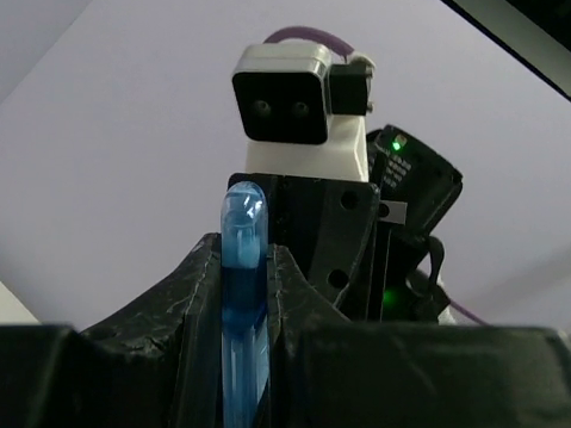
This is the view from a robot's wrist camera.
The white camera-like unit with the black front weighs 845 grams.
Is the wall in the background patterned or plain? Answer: The wall looks plain, with a pale greyish-lilac surface.
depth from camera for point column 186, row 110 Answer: ~81.1 cm
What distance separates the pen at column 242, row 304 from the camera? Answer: ~12.9 cm
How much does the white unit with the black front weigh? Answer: 845 grams
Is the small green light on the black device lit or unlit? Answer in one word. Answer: Lit
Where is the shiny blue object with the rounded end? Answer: Between the black gripper fingers
